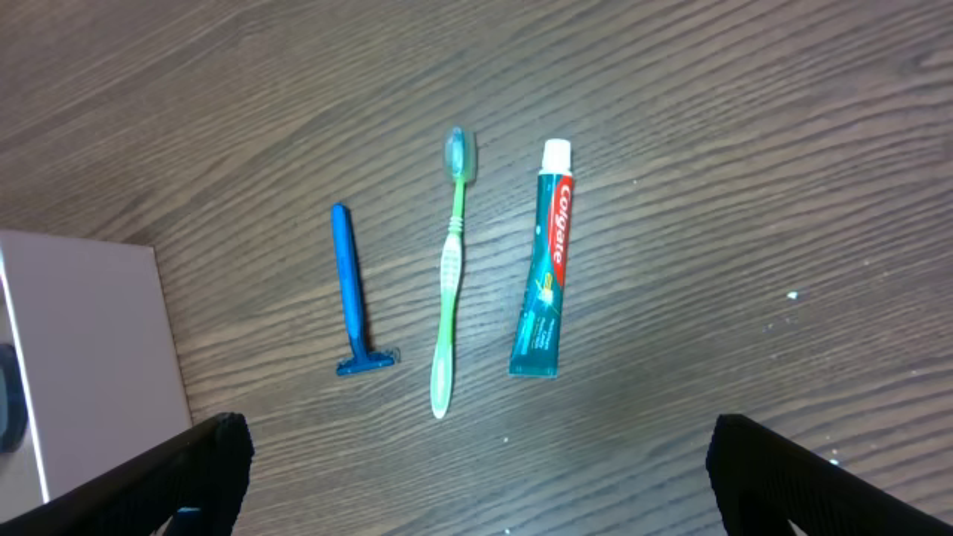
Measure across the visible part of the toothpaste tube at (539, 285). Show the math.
True size ≈ 14.5 cm
Edges: (532, 375), (552, 141)
Size in the image = √((552 - 532)² + (375 - 141)²) = 235 px
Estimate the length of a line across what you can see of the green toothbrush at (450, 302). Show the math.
True size ≈ 18.5 cm
Edges: (444, 415), (461, 128)
Size in the image = √((461 - 444)² + (415 - 128)²) = 288 px
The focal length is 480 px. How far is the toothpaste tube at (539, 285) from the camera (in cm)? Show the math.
Depth = focal length × true size / size in the image = 480 × 14.5 / 235 = 29.6 cm
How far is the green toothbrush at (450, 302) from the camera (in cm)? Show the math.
Depth = focal length × true size / size in the image = 480 × 18.5 / 288 = 30.8 cm
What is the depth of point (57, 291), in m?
0.282
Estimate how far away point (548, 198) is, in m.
0.293
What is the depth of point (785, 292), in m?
0.285
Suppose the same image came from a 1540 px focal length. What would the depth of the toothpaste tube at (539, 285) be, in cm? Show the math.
Depth = focal length × true size / size in the image = 1540 × 14.5 / 235 = 95.0 cm
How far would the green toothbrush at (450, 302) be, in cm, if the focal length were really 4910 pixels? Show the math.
Depth = focal length × true size / size in the image = 4910 × 18.5 / 288 = 315.4 cm
